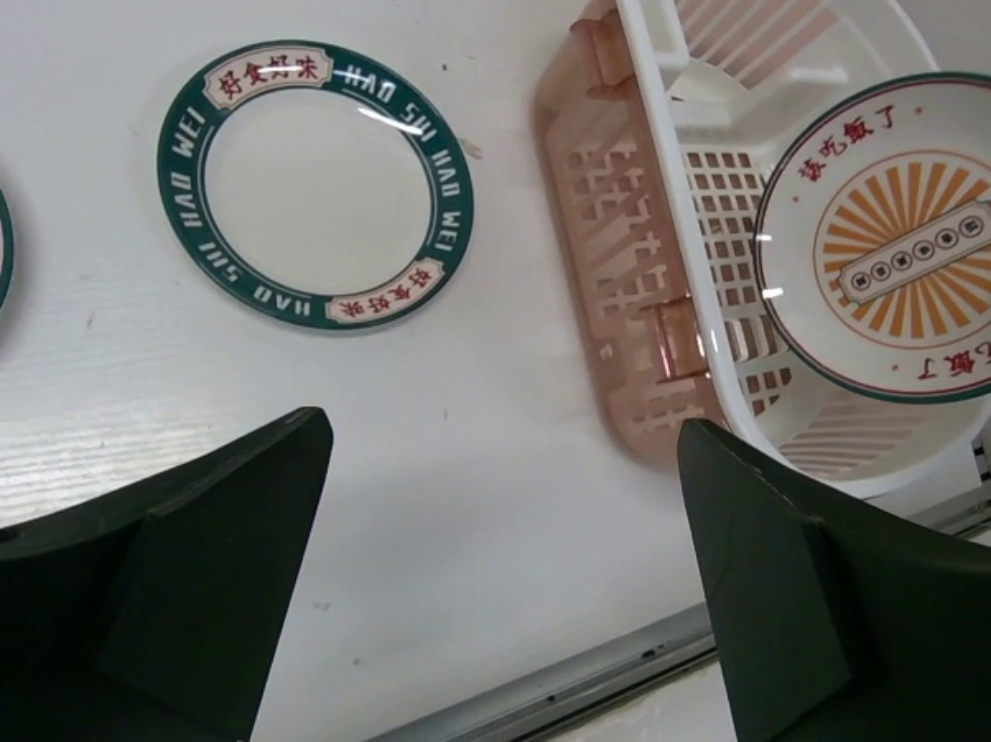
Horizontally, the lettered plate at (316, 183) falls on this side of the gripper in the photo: left
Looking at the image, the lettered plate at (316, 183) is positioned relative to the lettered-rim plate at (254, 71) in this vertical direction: down.
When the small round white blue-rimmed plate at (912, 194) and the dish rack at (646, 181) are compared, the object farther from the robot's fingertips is the small round white blue-rimmed plate.
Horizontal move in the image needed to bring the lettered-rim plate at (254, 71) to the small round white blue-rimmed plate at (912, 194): right.
